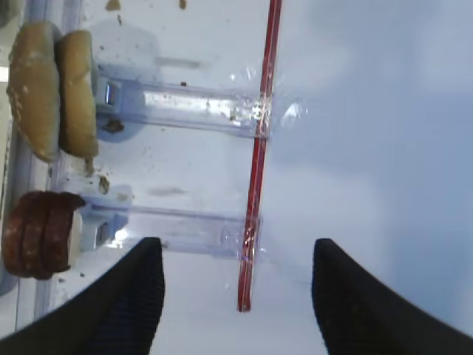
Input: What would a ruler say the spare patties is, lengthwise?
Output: 60 mm
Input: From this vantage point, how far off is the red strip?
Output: 311 mm
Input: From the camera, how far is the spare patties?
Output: 242 mm
